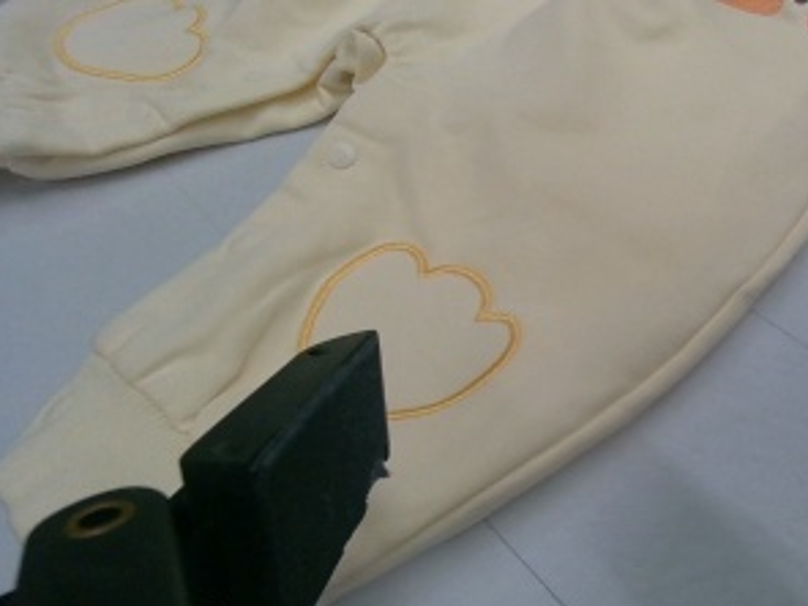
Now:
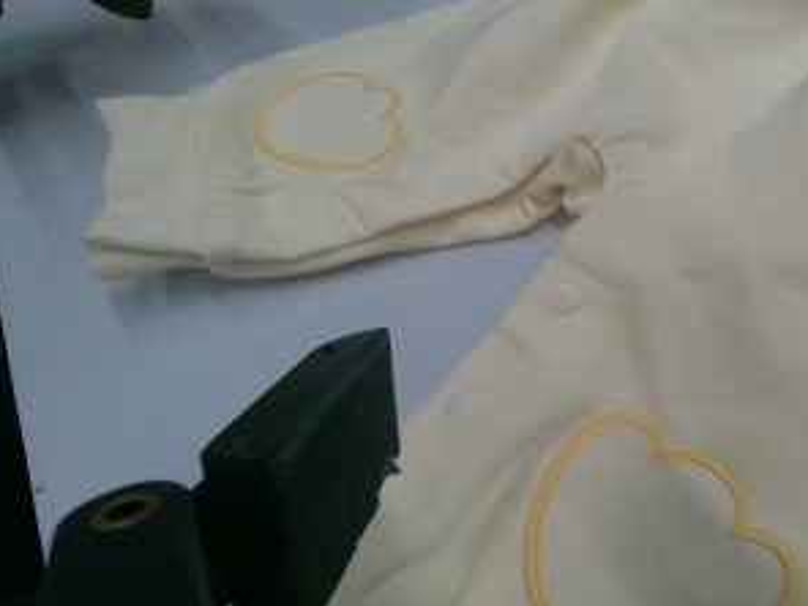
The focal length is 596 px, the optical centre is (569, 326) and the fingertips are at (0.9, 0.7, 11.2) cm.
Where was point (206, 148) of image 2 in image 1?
[0, 60]
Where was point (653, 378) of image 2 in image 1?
[419, 212]
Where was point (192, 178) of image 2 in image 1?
out of view
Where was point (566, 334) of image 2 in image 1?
[342, 183]
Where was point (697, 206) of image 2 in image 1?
[466, 77]
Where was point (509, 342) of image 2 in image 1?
[291, 194]
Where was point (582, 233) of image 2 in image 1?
[359, 103]
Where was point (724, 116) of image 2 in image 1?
[505, 11]
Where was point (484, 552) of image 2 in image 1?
[258, 347]
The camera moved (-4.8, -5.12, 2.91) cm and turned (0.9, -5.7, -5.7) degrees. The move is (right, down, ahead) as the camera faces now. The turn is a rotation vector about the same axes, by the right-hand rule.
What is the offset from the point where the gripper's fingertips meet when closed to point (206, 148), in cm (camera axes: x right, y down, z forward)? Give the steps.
Same point in image 1: (0, 60)
Lens distortion: small
Without the rotation = (0, 60) rotated by (-0.9, 5.7, 5.7) degrees = (132, 44)
Parallax in y = 44 - 148 = -104 px
Pixels from centre = 44 - 326 = -282 px
Depth = (focal length · move down - pixels from centre · move ahead) / parallax = (596 · (-5.12) - (-282) · 2.91) / (-104) = (-3051.52 - (-820.62)) / (-104) = -2230.9 / (-104) = 21.5 cm
Right of the camera ≈ -13.3 cm
Down from the camera ≈ -6.5 cm
Offset = (right, down, depth) - fingertips = (-13.3, -6.5, 21.5) - (0.9, 0.7, 11.2) = (-14.2, -7.2, 10.3) cm
Is that point where the fingertips would close? no
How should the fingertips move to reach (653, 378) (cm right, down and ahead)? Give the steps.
Same point in image 1: (419, 212)
Lens distortion: small
Without the rotation = (419, 212) rotated by (-0.9, 5.7, 5.7) degrees = (492, 213)
Parallax in y = 213 - 378 = -165 px
Pixels from centre = 213 - 326 = -113 px
Depth = (focal length · move down - pixels from centre · move ahead) / parallax = (596 · (-5.12) - (-113) · 2.91) / (-165) = (-3051.52 - (-328.83)) / (-165) = -2722.69 / (-165) = 16.5 cm
Right of the camera = (x - centre x) · depth / focal length = (653 - 569) · 16.5 / 596 = 2.3 cm
Down from the camera = (y - centre y) · depth / focal length = (378 - 326) · 16.5 / 596 = 1.4 cm
Offset = (right, down, depth) - fingertips = (2.3, 1.4, 16.5) - (0.9, 0.7, 11.2) = (1.4, 0.7, 5.3) cm
Is that point where the fingertips would close? no
